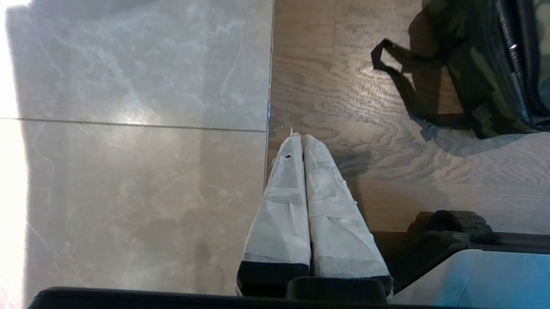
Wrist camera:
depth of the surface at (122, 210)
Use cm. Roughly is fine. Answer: 57 centimeters
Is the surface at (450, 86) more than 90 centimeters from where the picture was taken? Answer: No
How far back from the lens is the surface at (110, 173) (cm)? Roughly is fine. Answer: 56 centimeters
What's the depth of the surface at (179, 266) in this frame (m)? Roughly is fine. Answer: 0.57 meters
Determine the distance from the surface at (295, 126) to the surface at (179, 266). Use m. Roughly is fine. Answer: 0.38 meters
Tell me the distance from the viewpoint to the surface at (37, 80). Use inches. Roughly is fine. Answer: 22 inches
